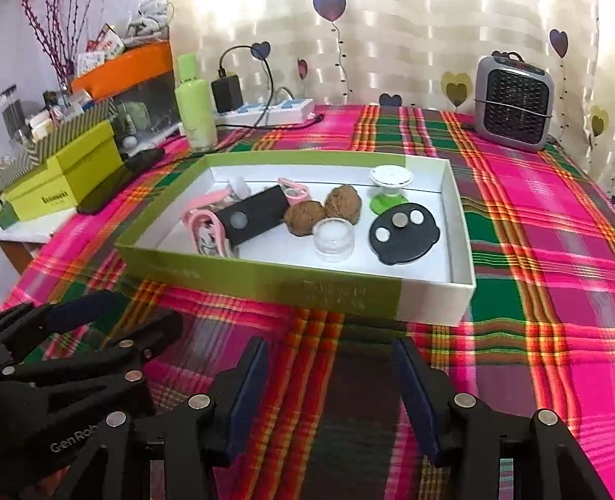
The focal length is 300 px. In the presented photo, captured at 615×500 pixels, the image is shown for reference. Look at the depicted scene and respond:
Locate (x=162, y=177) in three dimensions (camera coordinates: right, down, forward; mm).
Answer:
(-199, -101, 361)

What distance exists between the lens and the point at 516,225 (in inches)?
8.13

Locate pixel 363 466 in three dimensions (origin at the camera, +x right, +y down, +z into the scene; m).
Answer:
(0.023, 0.093, 0.101)

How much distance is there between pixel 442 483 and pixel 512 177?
12.32 inches

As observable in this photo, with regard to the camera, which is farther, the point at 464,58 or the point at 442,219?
the point at 464,58

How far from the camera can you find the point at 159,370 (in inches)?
5.89

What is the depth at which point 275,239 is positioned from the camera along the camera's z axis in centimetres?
22.4

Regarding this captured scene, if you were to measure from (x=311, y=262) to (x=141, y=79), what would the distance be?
57.0 centimetres

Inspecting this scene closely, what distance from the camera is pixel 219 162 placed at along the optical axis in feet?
0.957

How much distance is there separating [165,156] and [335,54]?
363 millimetres

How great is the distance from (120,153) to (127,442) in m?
0.652

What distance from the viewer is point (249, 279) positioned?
6.53 inches

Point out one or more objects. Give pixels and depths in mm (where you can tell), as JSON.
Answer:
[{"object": "small heater", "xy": [513, 105], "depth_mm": 293}, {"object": "clear cap", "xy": [334, 239]}, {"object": "white-and-green stand", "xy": [391, 186], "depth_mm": 206}, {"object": "black disc", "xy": [403, 234], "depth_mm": 184}]

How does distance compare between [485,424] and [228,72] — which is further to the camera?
[228,72]

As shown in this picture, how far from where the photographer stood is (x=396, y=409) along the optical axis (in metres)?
0.119

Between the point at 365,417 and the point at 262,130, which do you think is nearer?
the point at 365,417

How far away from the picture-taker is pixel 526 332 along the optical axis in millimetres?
133

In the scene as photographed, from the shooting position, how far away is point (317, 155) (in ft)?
0.849
